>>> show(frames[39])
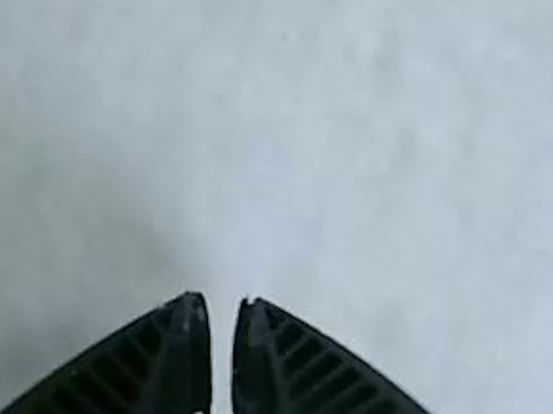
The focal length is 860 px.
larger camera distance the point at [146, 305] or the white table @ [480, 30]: the white table @ [480, 30]
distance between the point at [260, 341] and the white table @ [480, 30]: 82 millimetres
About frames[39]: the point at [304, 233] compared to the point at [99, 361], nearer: the point at [99, 361]
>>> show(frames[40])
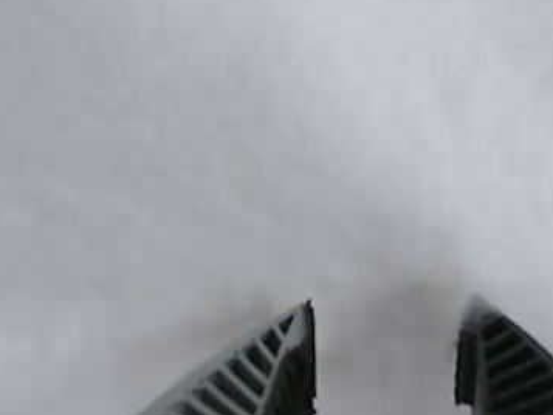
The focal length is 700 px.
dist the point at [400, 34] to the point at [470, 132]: 18 millimetres
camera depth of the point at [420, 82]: 102 millimetres
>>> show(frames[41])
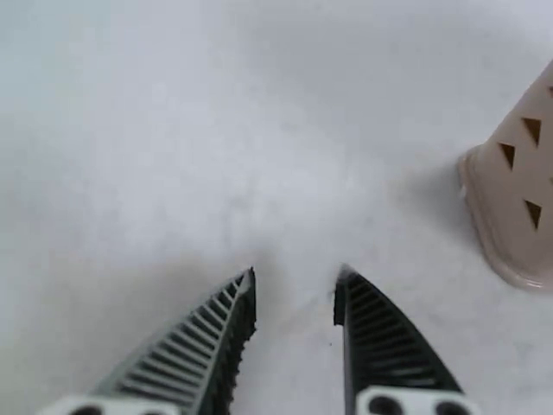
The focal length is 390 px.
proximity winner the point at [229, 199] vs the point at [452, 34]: the point at [229, 199]
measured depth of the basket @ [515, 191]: 152 millimetres
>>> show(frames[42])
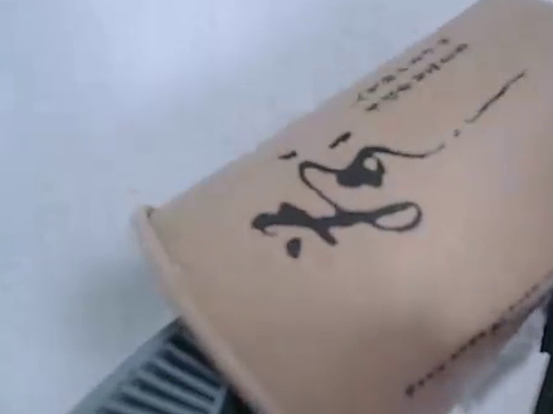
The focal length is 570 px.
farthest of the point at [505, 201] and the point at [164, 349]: the point at [164, 349]
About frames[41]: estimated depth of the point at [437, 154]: 179 millimetres
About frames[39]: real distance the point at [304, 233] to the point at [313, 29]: 36 millimetres
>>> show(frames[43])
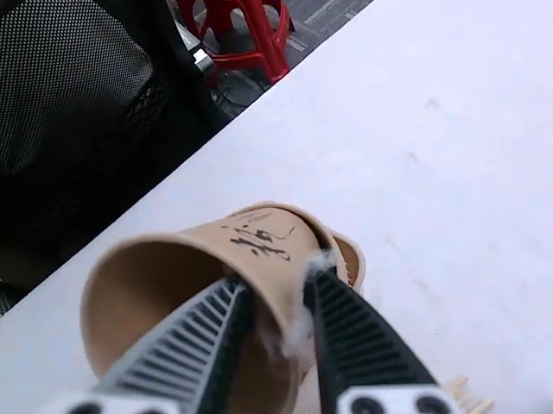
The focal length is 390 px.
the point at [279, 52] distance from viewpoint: 1043 millimetres
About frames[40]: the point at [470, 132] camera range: 103 millimetres
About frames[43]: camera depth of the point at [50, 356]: 351 millimetres
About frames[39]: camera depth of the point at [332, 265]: 155 millimetres
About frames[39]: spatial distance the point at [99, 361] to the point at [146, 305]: 32 millimetres
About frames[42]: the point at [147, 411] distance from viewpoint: 113 millimetres
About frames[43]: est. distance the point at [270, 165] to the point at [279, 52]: 767 millimetres
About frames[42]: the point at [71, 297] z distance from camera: 153 millimetres
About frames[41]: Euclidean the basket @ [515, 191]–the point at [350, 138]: 68 millimetres
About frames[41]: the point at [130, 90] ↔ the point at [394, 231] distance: 134 millimetres
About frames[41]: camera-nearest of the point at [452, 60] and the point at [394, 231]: the point at [394, 231]
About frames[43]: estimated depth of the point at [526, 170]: 312 millimetres
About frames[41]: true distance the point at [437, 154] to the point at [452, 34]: 72 millimetres
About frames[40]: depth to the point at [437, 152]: 104 millimetres
